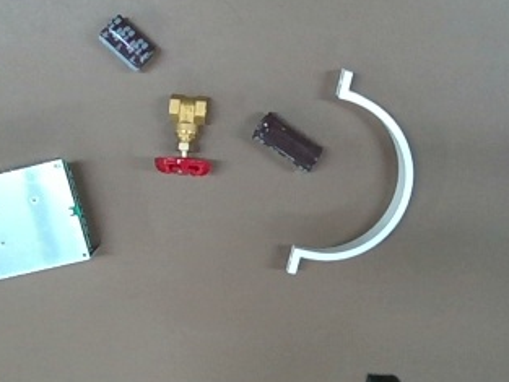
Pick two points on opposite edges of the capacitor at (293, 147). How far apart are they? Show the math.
True size ≈ 6.7 cm
Opposite edges: (258, 121), (317, 164)
Size in the image = √((317 - 258)² + (164 - 121)²) = 73 px
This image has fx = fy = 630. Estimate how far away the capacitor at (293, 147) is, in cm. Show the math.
Distance from the camera = focal length × true size / size in the image = 630 × 6.7 / 73 = 57.8 cm
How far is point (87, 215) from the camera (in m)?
0.626
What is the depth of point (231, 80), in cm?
59.7
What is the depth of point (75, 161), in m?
0.616
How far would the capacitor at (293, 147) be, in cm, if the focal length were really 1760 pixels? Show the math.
Distance from the camera = focal length × true size / size in the image = 1760 × 6.7 / 73 = 161.5 cm
